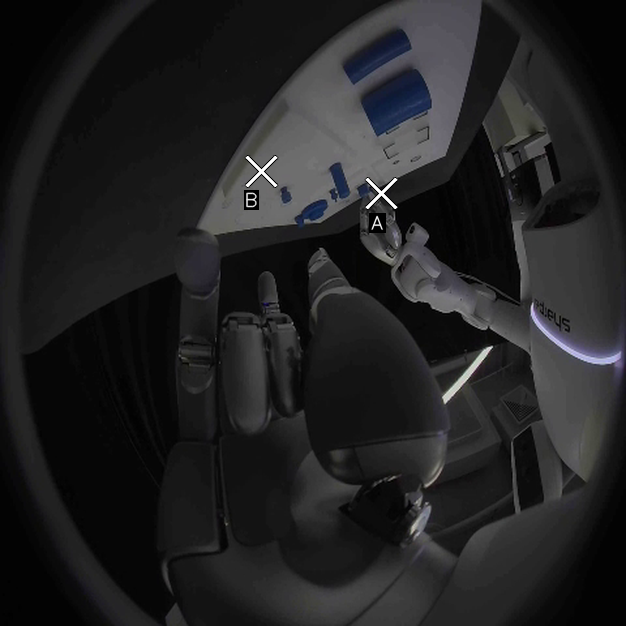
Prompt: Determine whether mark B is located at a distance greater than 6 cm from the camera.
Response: yes

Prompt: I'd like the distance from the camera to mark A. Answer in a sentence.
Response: The depth is 46.5 cm.

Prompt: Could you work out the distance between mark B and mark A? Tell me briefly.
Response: Approximately 44.8 cm.

